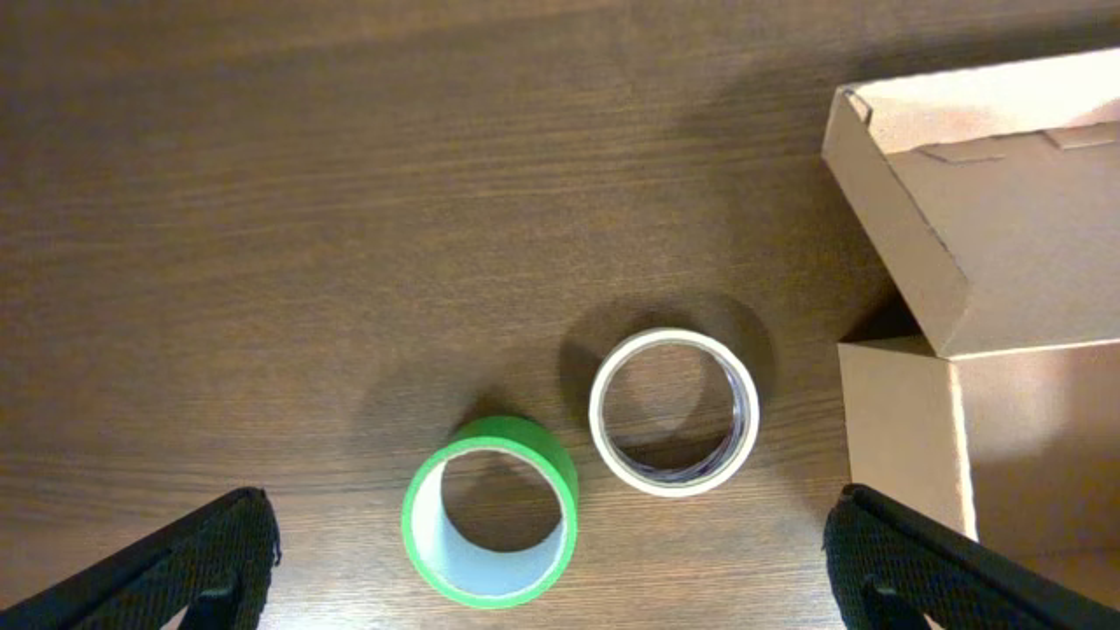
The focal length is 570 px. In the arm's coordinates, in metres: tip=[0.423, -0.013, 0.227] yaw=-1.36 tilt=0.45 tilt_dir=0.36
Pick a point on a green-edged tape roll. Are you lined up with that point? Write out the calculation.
Green-edged tape roll: at (487, 578)
Spot straight below the gripper: (590, 370)
Gap right in the picture ≈ -0.054 m
Gap up in the picture ≈ -0.111 m
Picture right, in the arm's axes = (cos(yaw), sin(yaw)) = (cos(-1.36), sin(-1.36)) = (0.209, -0.978)
Picture up, in the arm's axes = (-sin(yaw), cos(yaw)) = (0.978, 0.209)
Move = gap right × picture right + gap up × picture up = -0.054 × (0.209, -0.978) + (-0.111) × (0.978, 0.209) = (-0.120, 0.030) m
Goal = tip + move = (0.423, -0.013) + (-0.120, 0.030) = (0.303, 0.017) m
Length of the move = √((-0.120)² + 0.030²) = 0.124 m
Lined up (within 0.02 m)? 0.124 ≥ 0.02, so no
